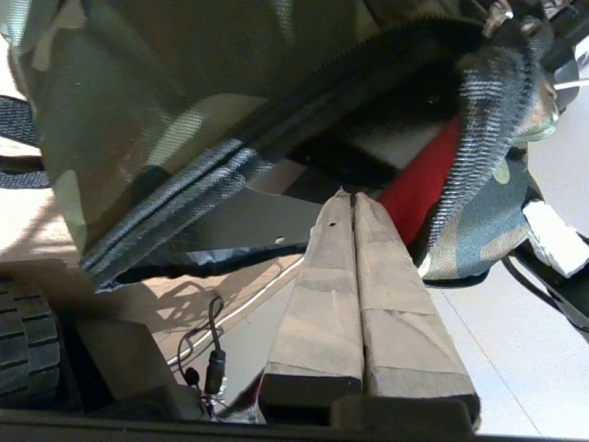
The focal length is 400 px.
What depth would a depth sensor at the camera report for the point at (116, 89)?
Answer:
About 6.9 in
I want to know how far the point at (85, 202) is from the point at (252, 167).
Answer:
About 3.8 in
Could you estimate how far the point at (85, 202) is from the camera?
Answer:
About 7.7 in
what is distance between the point at (116, 89) and the point at (551, 369)
Answer:
About 32.7 in
Farther one, the point at (551, 369) or the point at (126, 194)?
Answer:
The point at (551, 369)
Estimate depth: the point at (183, 65).
Answer:
About 6.0 in
